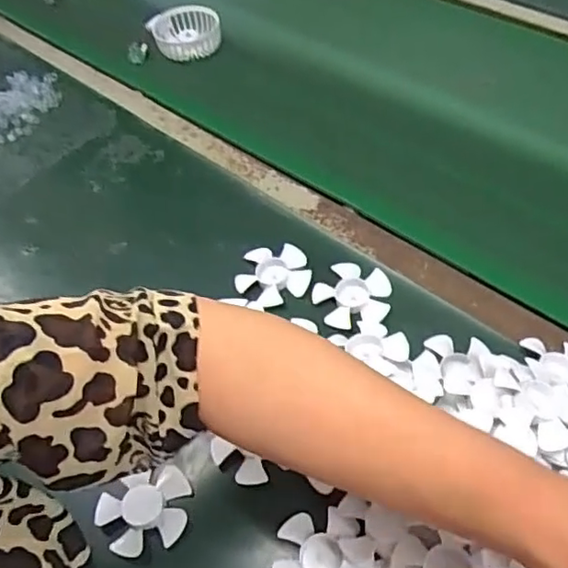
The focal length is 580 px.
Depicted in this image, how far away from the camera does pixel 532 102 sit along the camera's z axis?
28.55 inches

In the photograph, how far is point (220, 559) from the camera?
1.395ft

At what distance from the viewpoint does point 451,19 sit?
806 millimetres

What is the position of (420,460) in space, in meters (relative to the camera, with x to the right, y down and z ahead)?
(0.064, 0.083, 0.263)

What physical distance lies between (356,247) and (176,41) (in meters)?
0.421

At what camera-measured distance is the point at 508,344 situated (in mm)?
482

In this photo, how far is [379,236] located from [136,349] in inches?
13.37

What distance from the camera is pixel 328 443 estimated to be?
28.6cm

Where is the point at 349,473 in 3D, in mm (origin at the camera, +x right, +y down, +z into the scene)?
(33, 96, 286)

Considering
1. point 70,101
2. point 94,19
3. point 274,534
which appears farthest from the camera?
point 94,19

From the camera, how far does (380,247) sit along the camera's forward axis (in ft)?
1.885

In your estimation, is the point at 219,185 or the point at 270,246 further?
the point at 219,185

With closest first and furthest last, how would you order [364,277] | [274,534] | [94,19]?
[274,534], [364,277], [94,19]

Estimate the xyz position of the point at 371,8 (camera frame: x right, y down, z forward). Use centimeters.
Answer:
(12.9, -39.9, 87.5)

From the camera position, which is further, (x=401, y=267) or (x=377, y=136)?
(x=377, y=136)

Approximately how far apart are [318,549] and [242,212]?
1.121 feet

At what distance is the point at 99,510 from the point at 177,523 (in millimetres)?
61

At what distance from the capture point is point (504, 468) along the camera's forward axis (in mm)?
246

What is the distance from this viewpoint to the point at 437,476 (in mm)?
257

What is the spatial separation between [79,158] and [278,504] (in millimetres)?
464

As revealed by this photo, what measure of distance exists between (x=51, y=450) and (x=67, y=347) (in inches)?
2.01

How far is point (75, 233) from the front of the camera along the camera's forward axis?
2.078ft
